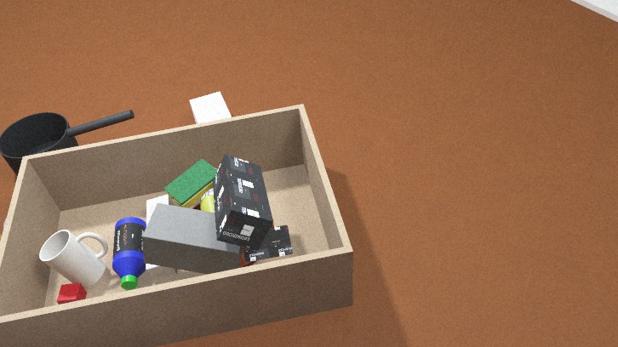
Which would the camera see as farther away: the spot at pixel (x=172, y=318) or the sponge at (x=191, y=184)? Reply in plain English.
The sponge at (x=191, y=184) is more distant.
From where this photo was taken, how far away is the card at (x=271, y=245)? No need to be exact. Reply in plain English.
Somewhere near 0.91 m.
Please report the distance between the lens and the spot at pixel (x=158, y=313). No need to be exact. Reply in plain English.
Its depth is about 0.84 m.
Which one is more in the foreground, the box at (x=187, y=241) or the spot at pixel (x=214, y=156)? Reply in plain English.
Should be the box at (x=187, y=241).
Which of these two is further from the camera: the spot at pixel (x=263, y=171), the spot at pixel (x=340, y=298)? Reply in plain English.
The spot at pixel (x=263, y=171), I'd say.
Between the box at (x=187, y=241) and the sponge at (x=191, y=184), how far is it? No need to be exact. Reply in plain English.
Roughly 0.17 m in a straight line.
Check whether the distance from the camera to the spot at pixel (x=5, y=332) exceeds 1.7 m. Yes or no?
No
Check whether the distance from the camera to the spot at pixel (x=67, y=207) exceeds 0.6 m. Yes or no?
Yes
